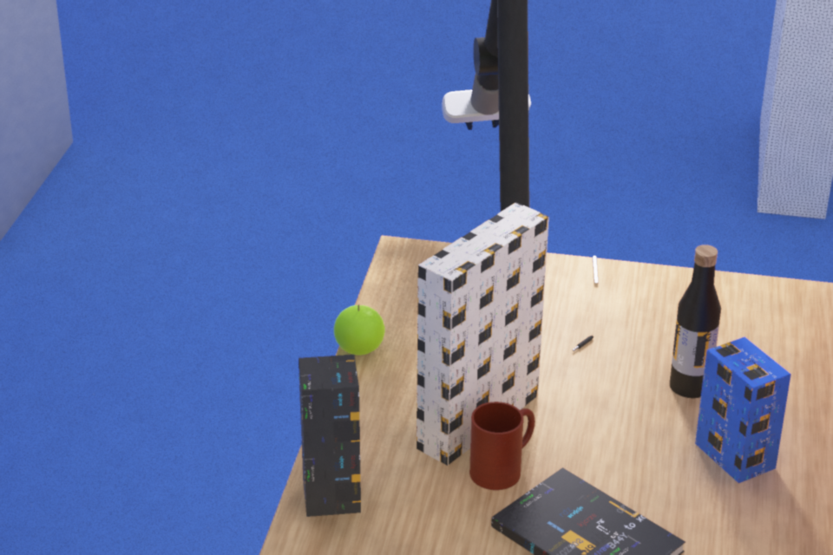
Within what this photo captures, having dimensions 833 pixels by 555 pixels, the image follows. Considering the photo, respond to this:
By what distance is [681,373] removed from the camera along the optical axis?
239.6cm

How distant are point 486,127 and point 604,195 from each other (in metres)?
0.496

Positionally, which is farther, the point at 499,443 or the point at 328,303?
the point at 328,303

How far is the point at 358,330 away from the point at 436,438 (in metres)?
0.251

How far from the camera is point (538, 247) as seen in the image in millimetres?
2256

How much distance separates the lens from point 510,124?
98.13 inches

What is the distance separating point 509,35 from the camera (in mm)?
2450

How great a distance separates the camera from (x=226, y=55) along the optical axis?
211.72 inches

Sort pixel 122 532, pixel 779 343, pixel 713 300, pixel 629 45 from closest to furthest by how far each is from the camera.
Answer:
1. pixel 713 300
2. pixel 779 343
3. pixel 122 532
4. pixel 629 45

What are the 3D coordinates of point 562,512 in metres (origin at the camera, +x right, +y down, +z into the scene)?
(0.189, 0.303, 2.183)

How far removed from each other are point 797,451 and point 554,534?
395 millimetres

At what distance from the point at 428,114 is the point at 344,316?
8.704ft

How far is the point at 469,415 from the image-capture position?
228.0cm

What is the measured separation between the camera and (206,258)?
4386 mm

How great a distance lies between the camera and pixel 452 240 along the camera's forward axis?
446.8 cm

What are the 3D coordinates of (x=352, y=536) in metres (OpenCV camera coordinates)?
(-0.082, 0.332, 2.166)

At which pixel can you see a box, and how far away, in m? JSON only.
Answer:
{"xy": [479, 327], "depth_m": 2.213}
